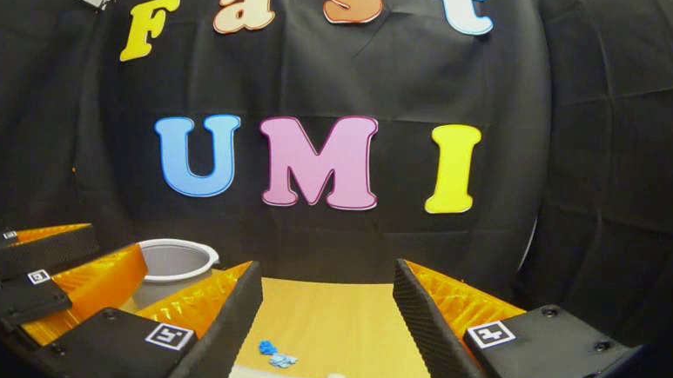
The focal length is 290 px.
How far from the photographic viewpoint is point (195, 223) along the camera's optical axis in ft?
2.790

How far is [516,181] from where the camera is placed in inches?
28.83

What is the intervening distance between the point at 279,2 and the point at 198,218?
2.727 feet

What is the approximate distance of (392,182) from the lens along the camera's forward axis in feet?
2.534

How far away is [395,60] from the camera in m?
0.681

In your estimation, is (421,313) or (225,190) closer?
(421,313)

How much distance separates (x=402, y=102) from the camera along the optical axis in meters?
0.713

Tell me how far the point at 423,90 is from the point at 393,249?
0.539m

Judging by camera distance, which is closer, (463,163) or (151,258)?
(151,258)

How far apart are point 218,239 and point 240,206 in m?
0.170

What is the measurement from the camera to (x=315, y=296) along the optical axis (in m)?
0.772

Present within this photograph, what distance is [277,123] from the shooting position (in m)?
0.745

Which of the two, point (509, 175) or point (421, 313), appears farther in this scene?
point (509, 175)

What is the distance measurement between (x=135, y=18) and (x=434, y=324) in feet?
4.172

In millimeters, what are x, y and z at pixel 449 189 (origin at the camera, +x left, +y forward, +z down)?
(-331, 769, 8)

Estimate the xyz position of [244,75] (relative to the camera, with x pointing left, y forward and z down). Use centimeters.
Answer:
(27.1, 71.5, -37.1)

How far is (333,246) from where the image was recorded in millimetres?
835

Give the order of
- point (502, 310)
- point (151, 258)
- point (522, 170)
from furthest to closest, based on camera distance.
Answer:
1. point (522, 170)
2. point (151, 258)
3. point (502, 310)

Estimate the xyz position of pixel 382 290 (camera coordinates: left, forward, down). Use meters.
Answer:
(-0.148, 0.836, 0.376)

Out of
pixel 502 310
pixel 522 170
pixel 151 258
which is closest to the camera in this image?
pixel 502 310

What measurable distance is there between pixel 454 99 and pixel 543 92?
0.329m

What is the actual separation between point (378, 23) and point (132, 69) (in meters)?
0.882

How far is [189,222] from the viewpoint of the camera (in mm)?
850
